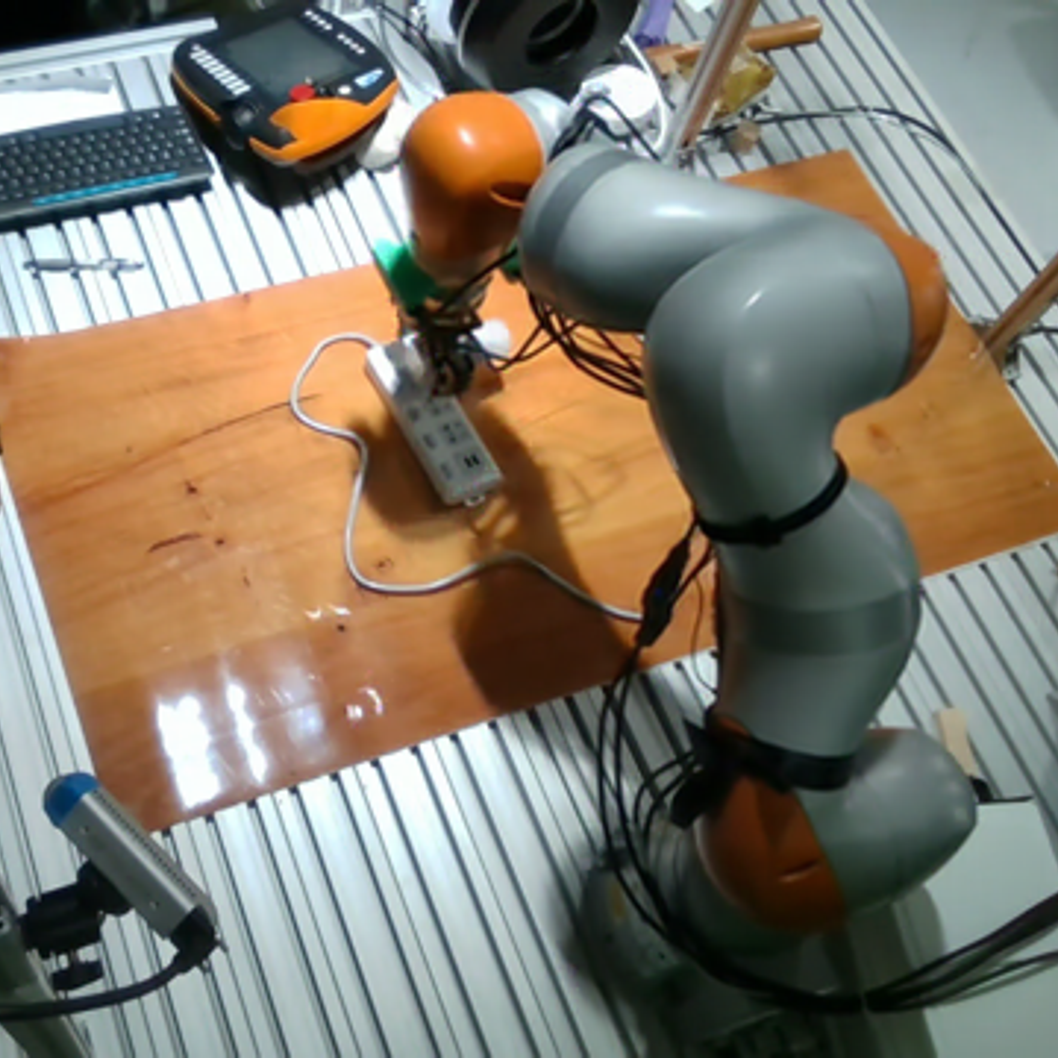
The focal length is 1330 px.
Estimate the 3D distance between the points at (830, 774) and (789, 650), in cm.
9.3
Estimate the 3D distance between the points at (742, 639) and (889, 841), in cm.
17.8
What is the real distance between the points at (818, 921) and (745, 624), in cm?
22.2
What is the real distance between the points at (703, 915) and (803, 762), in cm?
15.4
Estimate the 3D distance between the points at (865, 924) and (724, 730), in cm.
17.1
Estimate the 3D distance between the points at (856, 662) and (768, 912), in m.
0.20
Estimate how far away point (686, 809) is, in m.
1.01
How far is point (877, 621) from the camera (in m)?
0.91
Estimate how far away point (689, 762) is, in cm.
101.4
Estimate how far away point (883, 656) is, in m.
0.92
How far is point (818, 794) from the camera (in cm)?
93.6
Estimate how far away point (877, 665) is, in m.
0.92
